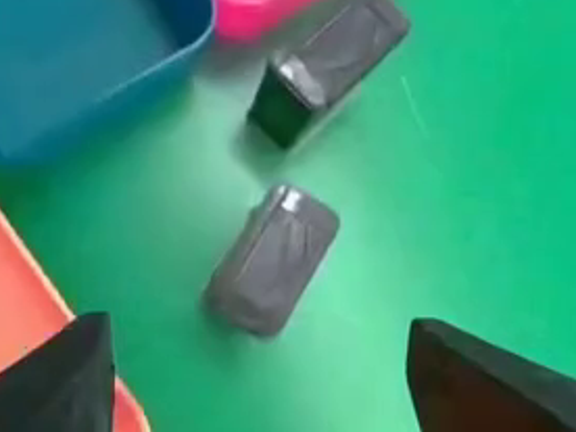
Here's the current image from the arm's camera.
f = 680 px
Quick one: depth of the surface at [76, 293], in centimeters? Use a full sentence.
Along the camera's viewing axis, the surface at [76, 293] is 32.6 centimeters out.
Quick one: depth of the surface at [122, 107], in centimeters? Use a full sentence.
Along the camera's viewing axis, the surface at [122, 107] is 31.4 centimeters out.
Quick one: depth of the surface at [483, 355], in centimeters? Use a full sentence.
Along the camera's viewing axis, the surface at [483, 355] is 9.1 centimeters out.
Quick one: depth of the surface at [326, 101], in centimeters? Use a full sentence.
Along the camera's viewing axis, the surface at [326, 101] is 27.5 centimeters out.
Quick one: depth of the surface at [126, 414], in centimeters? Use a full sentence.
Along the camera's viewing axis, the surface at [126, 414] is 25.4 centimeters out.
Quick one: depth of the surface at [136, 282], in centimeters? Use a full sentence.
Along the camera's viewing axis, the surface at [136, 282] is 33.3 centimeters out.
